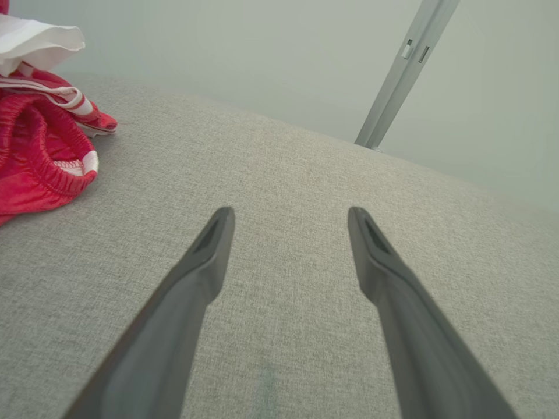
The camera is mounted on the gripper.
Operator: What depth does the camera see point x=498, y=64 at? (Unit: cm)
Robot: Around 60.1 cm.
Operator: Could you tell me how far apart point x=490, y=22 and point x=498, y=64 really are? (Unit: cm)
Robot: Around 9.3 cm.
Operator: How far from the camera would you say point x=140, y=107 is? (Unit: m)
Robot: It's roughly 0.333 m from the lens.
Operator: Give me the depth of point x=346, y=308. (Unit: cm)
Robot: The depth is 20.3 cm.
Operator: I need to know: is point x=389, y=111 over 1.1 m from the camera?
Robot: No.
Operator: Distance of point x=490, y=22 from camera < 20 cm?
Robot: No.
